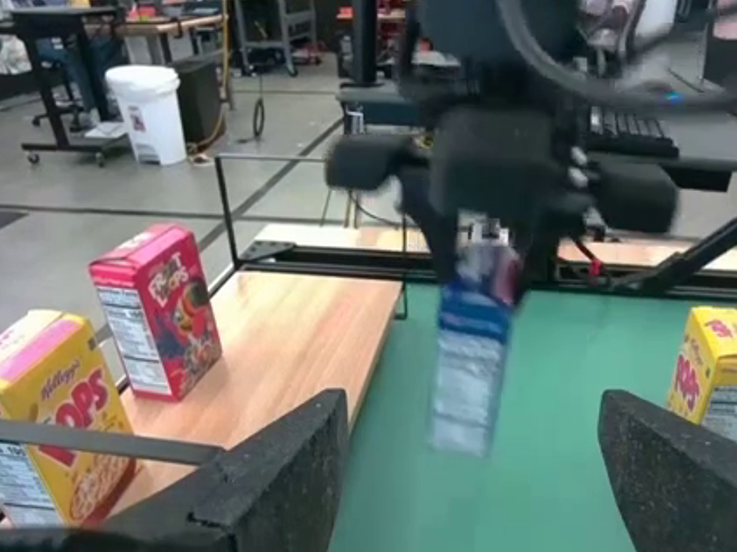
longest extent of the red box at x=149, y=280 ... 0.131 m
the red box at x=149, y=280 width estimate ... 0.077 m
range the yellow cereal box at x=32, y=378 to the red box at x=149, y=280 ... 0.127 m
